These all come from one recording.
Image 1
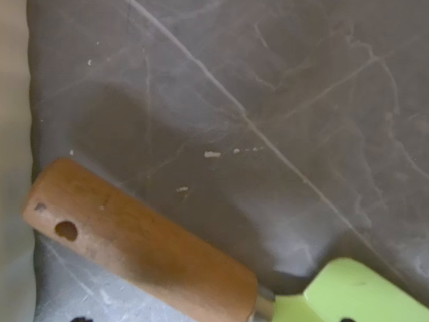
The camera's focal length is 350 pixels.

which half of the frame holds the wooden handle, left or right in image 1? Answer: left
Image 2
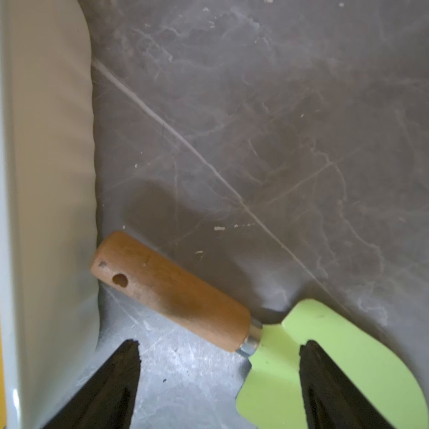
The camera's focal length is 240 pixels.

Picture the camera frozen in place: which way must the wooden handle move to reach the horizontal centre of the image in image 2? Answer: right
